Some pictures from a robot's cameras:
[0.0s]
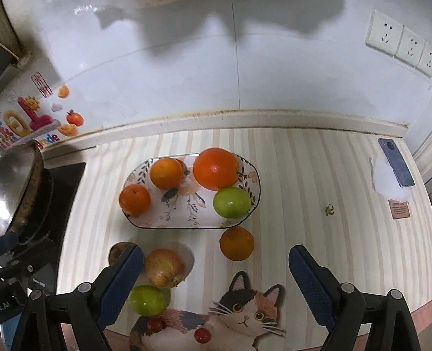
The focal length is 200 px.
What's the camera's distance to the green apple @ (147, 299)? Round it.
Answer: 9 in
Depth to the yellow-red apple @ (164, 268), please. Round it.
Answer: 10 in
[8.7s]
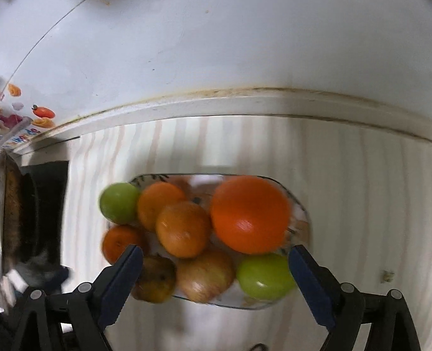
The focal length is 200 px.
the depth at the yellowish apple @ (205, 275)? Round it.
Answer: 6 in
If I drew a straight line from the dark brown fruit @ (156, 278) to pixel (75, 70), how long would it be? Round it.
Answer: 11 in
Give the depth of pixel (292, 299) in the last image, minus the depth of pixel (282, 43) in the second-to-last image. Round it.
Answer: -3 in
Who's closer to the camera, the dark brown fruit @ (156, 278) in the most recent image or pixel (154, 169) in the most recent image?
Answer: The dark brown fruit @ (156, 278) in the most recent image
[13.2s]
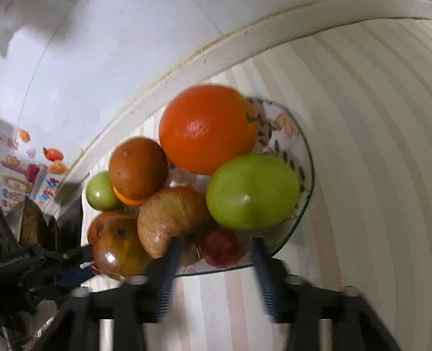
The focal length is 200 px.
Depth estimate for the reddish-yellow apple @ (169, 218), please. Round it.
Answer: 4 in
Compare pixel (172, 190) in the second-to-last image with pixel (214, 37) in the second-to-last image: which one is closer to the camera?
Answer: Pixel (214, 37) in the second-to-last image
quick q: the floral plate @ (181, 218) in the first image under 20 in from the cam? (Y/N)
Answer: Y
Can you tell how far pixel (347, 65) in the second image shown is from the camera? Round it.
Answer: 6 in
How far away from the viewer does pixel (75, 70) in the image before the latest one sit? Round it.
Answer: 7 in
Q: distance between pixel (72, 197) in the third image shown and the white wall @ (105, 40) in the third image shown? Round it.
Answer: 17 in
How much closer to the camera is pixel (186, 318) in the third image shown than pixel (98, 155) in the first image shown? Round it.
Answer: 13 in
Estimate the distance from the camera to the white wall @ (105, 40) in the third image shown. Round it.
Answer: 7 in
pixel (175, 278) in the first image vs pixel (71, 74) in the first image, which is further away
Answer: Pixel (71, 74) in the first image
